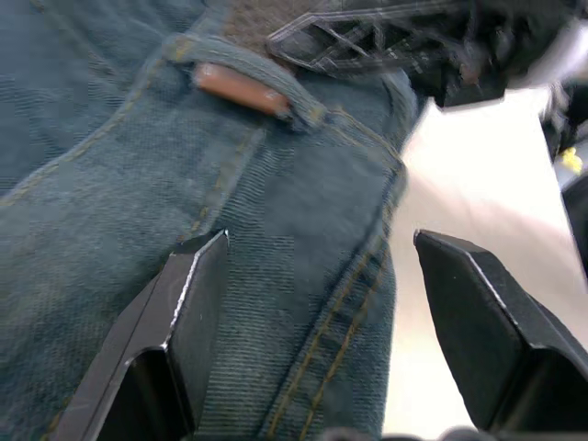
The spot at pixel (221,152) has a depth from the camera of five inches.
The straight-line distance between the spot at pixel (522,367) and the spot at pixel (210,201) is three inches.
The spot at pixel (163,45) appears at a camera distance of five inches.
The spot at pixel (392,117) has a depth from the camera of six inches.
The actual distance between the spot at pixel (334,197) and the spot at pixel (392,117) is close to two inches.
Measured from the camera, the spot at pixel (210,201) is four inches away.
